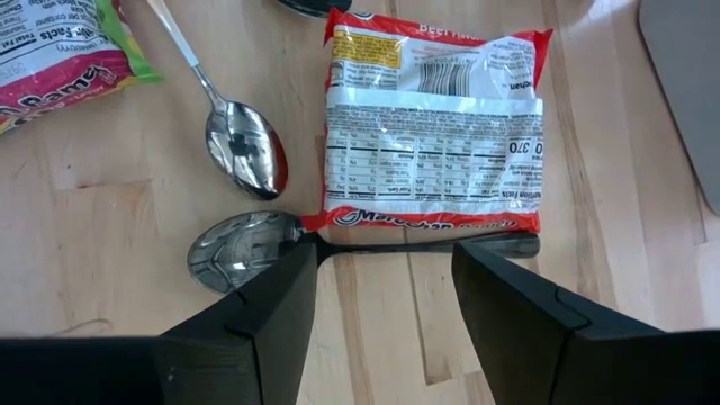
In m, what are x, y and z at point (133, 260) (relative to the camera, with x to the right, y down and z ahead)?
(-0.114, 0.030, 0.185)

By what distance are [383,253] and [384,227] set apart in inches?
0.60

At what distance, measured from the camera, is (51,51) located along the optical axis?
142 mm

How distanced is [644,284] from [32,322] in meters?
0.367

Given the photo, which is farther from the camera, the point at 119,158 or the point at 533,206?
the point at 533,206

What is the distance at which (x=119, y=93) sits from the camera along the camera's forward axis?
186 millimetres

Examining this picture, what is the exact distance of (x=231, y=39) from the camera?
0.198 metres

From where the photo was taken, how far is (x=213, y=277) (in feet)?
0.547

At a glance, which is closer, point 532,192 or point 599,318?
point 599,318

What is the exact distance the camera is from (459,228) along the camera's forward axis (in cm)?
22.0

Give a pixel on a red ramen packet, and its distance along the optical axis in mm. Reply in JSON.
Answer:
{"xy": [433, 124], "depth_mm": 188}

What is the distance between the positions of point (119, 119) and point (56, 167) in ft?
0.122

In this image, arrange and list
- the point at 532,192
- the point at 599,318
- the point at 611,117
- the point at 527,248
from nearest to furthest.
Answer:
the point at 599,318
the point at 532,192
the point at 527,248
the point at 611,117

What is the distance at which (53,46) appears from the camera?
0.142 metres

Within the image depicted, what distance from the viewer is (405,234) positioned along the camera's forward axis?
0.215m

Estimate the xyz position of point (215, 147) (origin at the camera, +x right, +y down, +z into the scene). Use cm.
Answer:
(-7.3, -2.7, 18.6)

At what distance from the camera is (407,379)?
215mm
